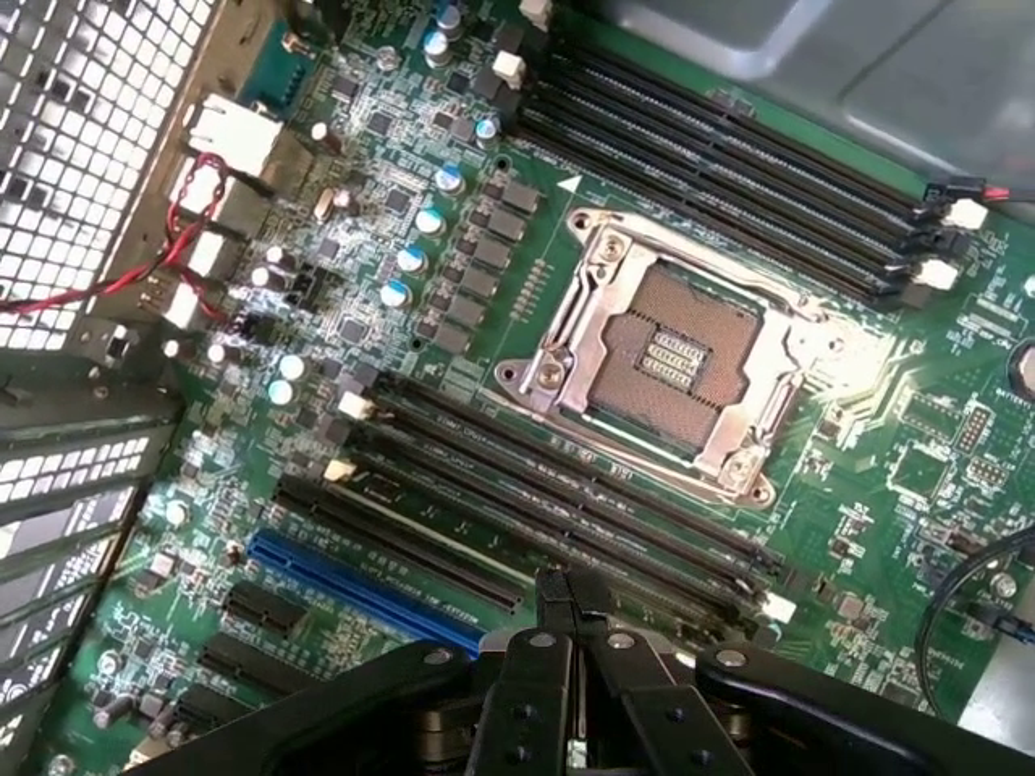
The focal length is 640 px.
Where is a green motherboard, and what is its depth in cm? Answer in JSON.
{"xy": [903, 448], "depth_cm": 21.2}
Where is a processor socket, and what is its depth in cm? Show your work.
Location: (673, 356)
Endpoints: (560, 306), (786, 411)
Apparent size = sqrt((786 - 560)^2 + (411 - 306)^2) = 249 px
True size: about 8.2 cm
Depth = focal length * true size / apparent size = 640 * 8.2 / 249 = 21.1 cm
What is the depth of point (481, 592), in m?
0.211
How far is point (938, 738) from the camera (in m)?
0.079
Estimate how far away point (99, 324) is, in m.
0.188
